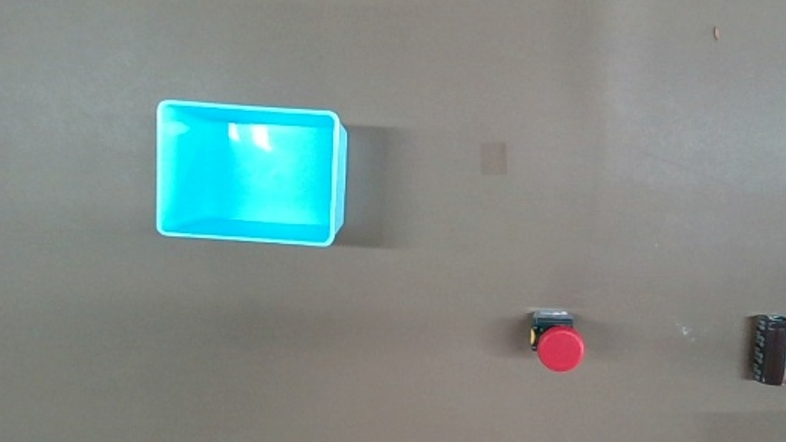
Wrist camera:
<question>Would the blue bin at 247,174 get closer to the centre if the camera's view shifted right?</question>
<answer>no</answer>
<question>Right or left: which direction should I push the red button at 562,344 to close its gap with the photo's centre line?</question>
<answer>left</answer>
